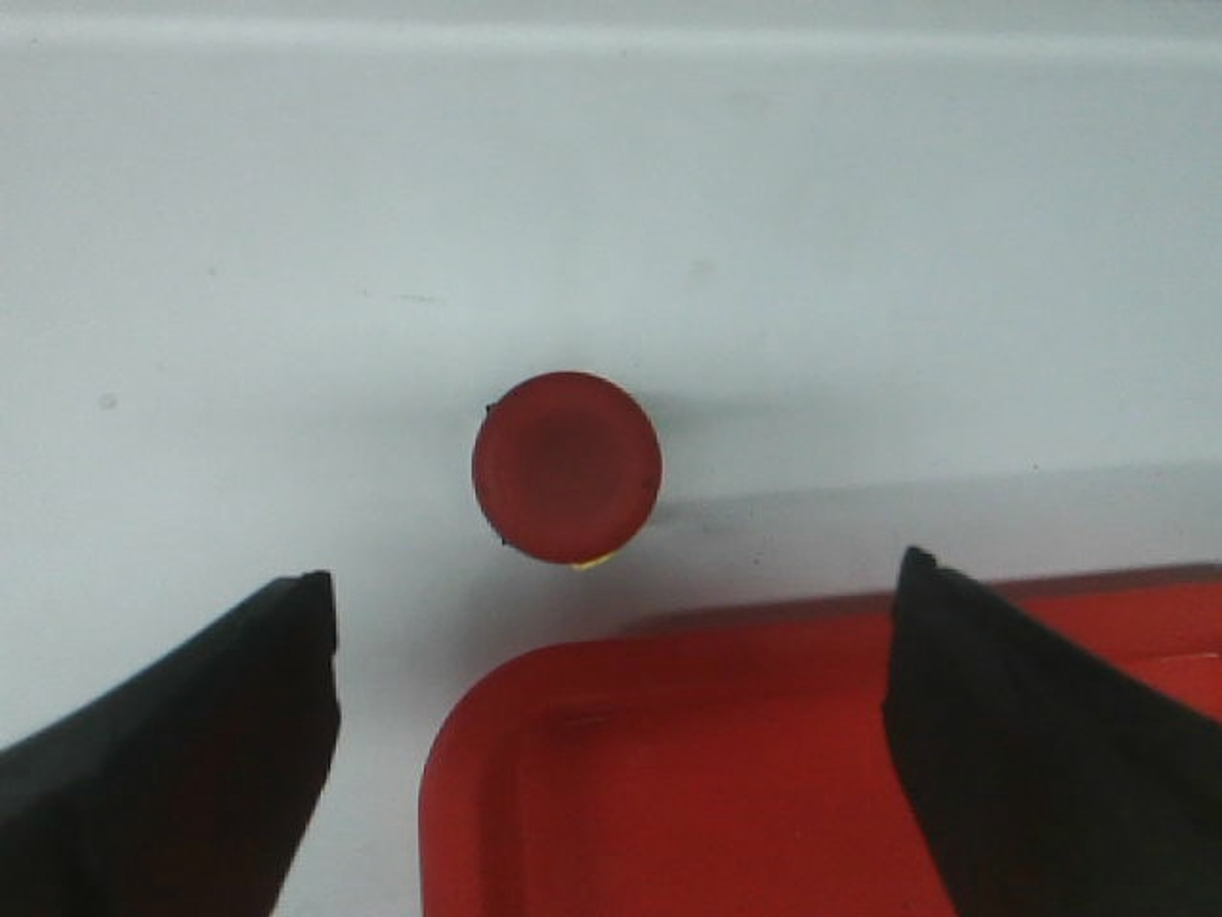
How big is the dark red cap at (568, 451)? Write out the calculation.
Real size: about 3.9 cm
Edge pixels: (568, 373), (568, 562)
Size in the image = 562 - 373 = 189 px
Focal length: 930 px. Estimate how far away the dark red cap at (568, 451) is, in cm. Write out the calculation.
Distance = focal length * real size / size in the image = 930 * 3.9 / 189 = 19.2 cm
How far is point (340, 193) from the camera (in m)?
0.266
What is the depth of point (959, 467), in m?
0.280
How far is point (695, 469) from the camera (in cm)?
27.0
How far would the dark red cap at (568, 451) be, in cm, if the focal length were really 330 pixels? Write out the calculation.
Distance = focal length * real size / size in the image = 330 * 3.9 / 189 = 6.8 cm
